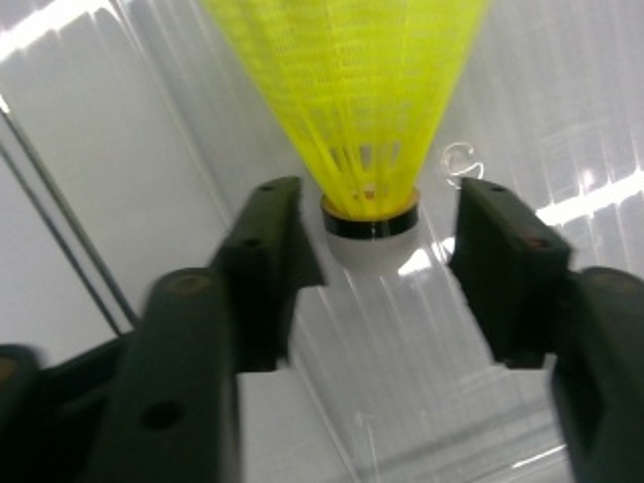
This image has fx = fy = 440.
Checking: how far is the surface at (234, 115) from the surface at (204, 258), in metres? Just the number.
0.046

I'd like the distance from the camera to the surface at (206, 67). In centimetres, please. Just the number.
13.0

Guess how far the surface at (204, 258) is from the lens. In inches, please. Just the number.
5.7

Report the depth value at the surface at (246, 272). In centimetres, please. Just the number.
7.9

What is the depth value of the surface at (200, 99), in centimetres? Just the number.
13.2

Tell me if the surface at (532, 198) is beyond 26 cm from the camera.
No

